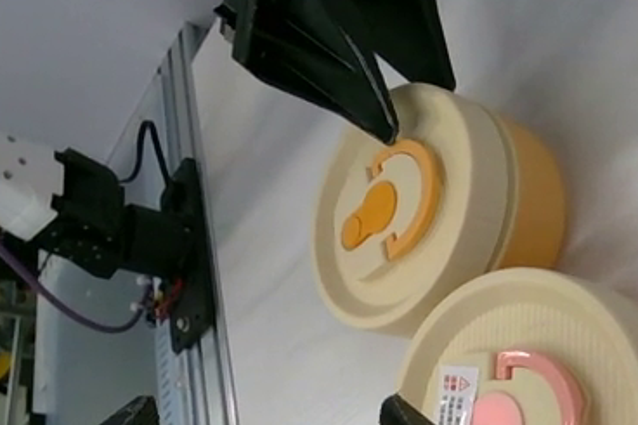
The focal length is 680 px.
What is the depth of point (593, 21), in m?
0.31
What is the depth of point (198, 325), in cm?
59.3
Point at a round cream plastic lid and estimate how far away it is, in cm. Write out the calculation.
Pixel: (411, 214)
Edges: (373, 328), (451, 94)
Size in the image = √((451 − 373)² + (328 − 94)²) = 247 px
Real size ≈ 10.6 cm
Depth = focal length × real size / size in the image = 680 × 10.6 / 247 = 29.2 cm
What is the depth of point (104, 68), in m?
0.83
